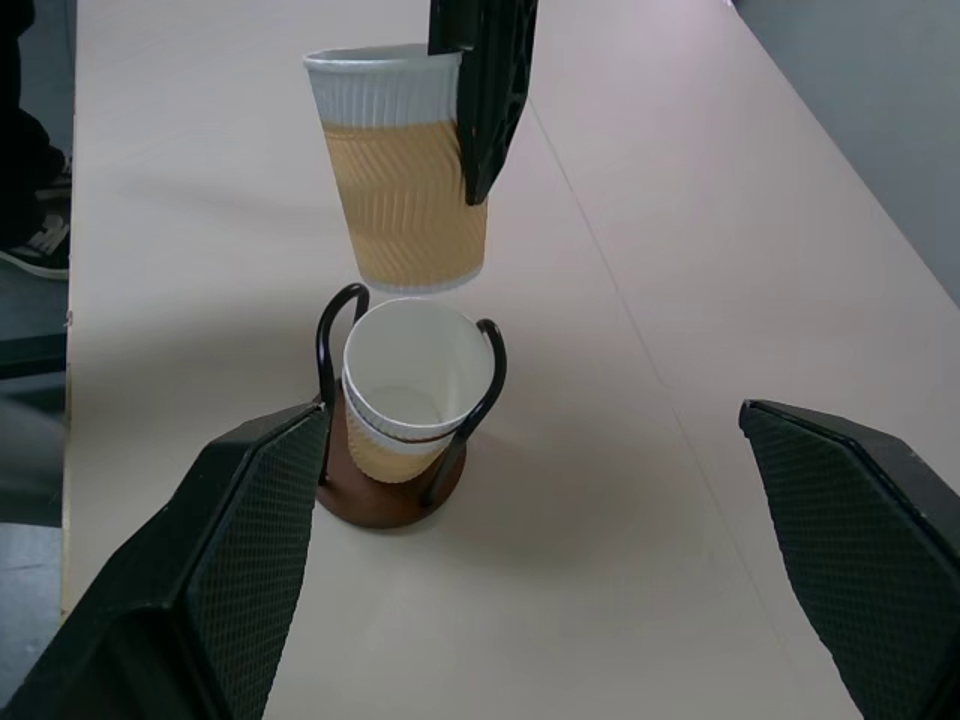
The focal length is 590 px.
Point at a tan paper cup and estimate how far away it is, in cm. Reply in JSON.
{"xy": [384, 98], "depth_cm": 19.5}
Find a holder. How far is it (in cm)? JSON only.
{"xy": [362, 501], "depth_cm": 34.3}
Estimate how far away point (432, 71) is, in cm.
19.1
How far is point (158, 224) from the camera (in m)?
0.41
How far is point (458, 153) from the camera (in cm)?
21.6
